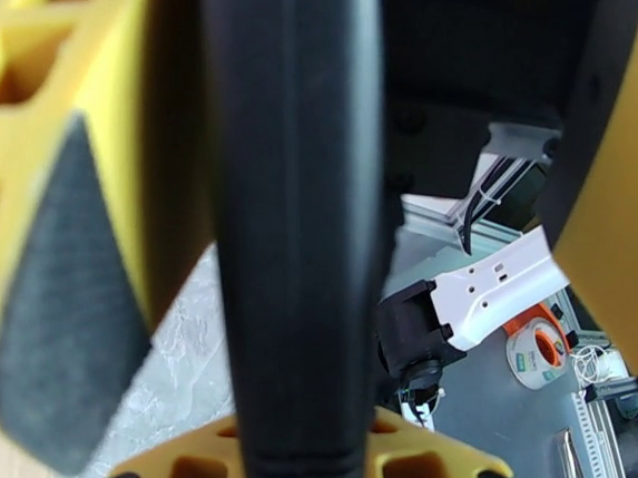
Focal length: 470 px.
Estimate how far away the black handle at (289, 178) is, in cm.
4.1
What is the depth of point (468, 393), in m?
0.535
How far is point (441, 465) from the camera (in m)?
0.064
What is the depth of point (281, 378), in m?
0.042
